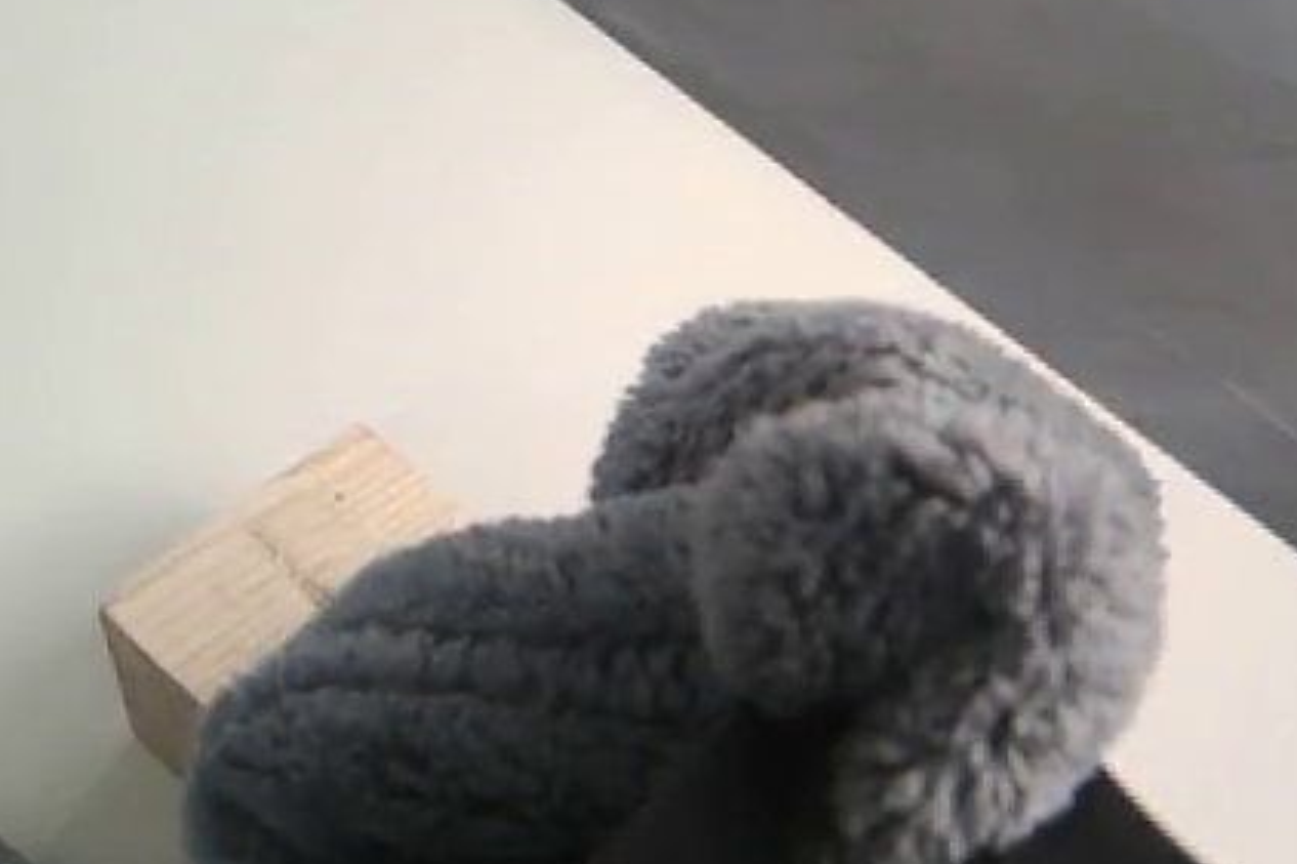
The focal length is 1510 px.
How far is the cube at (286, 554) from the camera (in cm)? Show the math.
Physical span ≈ 9.7 cm
Endpoints: (126, 704), (398, 450)
Span in pixels = √((398 − 126)² + (704 − 450)²) = 372 px
Distance = focal length × physical span / span in pixels = 1510 × 9.7 / 372 = 39.4 cm
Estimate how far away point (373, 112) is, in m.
0.60
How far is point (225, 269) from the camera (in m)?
0.54
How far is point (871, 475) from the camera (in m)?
0.10
